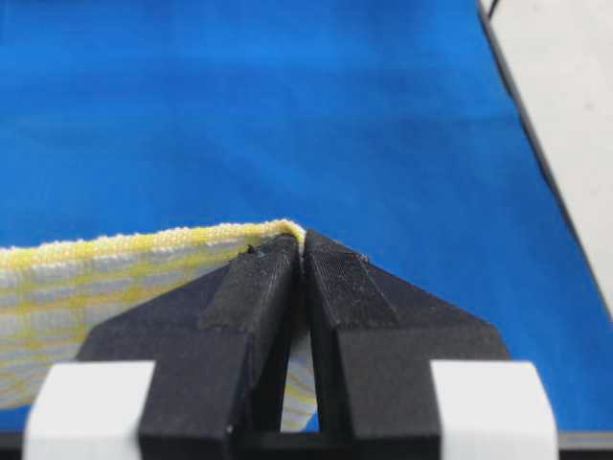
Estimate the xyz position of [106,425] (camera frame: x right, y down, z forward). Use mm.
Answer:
(-20, 21, 65)

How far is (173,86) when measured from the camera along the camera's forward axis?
0.381 m

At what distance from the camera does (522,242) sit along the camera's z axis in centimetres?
35.7

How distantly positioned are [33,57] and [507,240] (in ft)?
1.019

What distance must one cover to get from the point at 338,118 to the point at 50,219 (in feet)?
0.597

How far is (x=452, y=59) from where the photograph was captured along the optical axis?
0.429 meters

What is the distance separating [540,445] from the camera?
65 millimetres

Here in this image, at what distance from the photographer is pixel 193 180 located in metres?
0.347

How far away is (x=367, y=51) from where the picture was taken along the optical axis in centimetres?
42.0

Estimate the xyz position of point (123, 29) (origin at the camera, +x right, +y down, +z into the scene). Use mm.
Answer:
(-114, -130, 400)

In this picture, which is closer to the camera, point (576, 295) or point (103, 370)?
point (103, 370)

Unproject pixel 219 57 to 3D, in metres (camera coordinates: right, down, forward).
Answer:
(-0.050, -0.110, 0.399)

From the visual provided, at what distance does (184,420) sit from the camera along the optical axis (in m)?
0.066

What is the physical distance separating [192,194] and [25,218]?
0.088 metres

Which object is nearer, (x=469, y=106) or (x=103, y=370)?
(x=103, y=370)

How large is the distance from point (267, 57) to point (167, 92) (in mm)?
73

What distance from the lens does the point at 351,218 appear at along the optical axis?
34.7 cm

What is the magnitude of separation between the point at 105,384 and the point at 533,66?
0.437 m

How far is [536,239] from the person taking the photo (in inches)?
14.18

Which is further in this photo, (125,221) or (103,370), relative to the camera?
(125,221)

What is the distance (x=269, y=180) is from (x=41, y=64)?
0.162 meters
